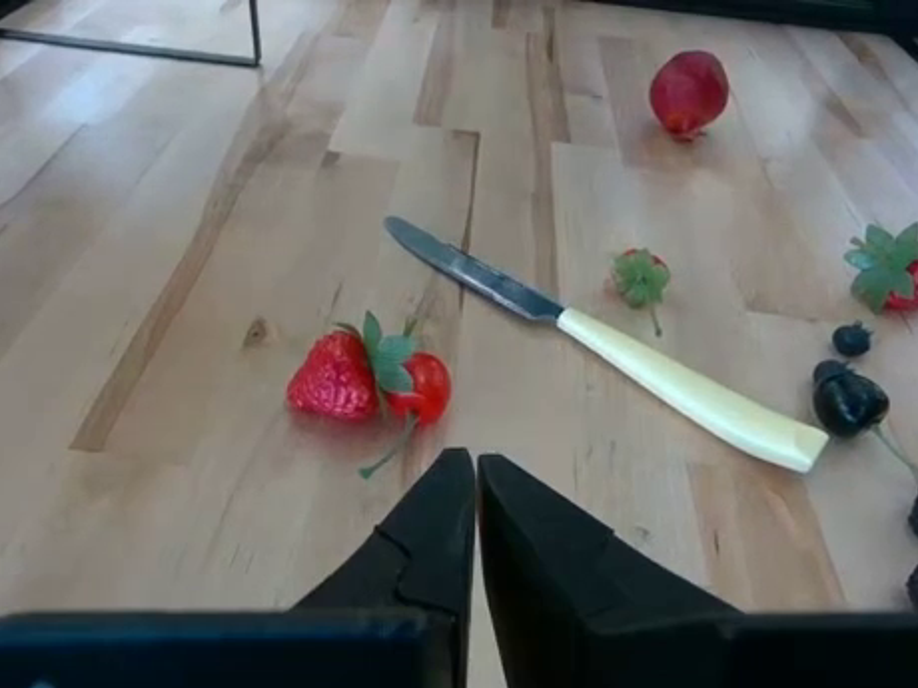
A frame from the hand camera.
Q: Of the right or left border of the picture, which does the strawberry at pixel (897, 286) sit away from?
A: left
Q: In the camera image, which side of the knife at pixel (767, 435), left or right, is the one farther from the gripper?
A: right
